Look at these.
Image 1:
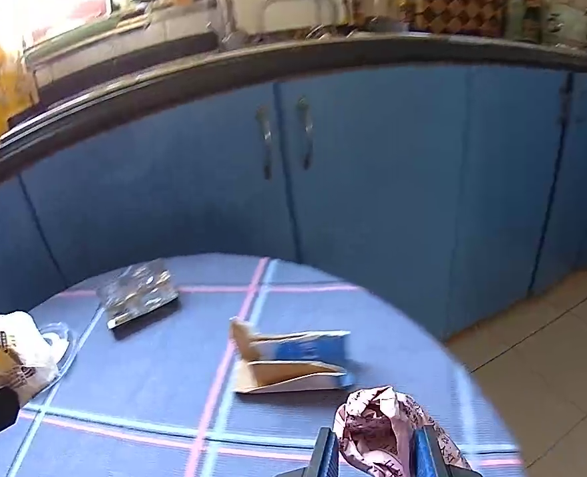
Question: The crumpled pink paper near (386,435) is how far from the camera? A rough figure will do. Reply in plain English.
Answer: The depth at the crumpled pink paper near (386,435) is 4 in.

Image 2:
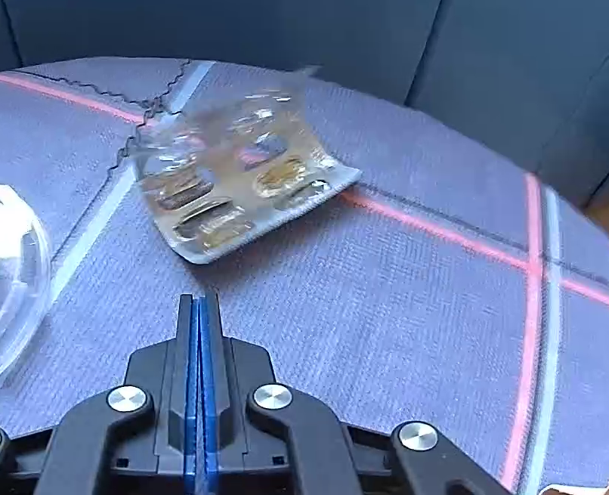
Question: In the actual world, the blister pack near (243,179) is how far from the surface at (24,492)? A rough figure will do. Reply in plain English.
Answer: From the blister pack near (243,179) to the surface at (24,492) it is 5 in.

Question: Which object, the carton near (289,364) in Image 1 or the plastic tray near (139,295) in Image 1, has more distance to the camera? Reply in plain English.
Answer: Of the carton near (289,364) in Image 1 and the plastic tray near (139,295) in Image 1, the one sitting further away is the plastic tray.

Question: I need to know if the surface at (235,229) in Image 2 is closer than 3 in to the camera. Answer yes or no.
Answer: no

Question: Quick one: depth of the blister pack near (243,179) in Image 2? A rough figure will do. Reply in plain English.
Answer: The blister pack near (243,179) in Image 2 sits 6 in from the camera.

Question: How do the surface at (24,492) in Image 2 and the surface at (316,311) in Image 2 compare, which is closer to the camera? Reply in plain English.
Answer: From the camera's viewpoint, the closer of the surface at (24,492) in Image 2 and the surface at (316,311) in Image 2 is the surface at (24,492) in Image 2.

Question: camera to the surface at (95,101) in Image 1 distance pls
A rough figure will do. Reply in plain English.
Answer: The estimated depth of the surface at (95,101) in Image 1 from the camera is 19 in.

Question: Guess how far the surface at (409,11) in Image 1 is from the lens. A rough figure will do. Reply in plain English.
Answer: From the look of it, the surface at (409,11) in Image 1 is 41 in from the camera.

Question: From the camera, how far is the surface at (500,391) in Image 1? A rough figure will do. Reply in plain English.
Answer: The estimated depth of the surface at (500,391) in Image 1 from the camera is 34 in.

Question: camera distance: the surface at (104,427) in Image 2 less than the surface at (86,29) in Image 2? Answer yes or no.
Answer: yes

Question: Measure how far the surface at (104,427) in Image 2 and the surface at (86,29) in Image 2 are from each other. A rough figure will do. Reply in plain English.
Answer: The surface at (104,427) in Image 2 and the surface at (86,29) in Image 2 sit about 12 in from each other.

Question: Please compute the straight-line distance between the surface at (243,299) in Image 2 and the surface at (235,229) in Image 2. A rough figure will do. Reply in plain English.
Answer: The distance from the surface at (243,299) in Image 2 to the surface at (235,229) in Image 2 is 1 in.

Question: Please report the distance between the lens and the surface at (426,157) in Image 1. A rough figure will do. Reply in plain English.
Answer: The distance between the camera and the surface at (426,157) in Image 1 comes out to 29 in.

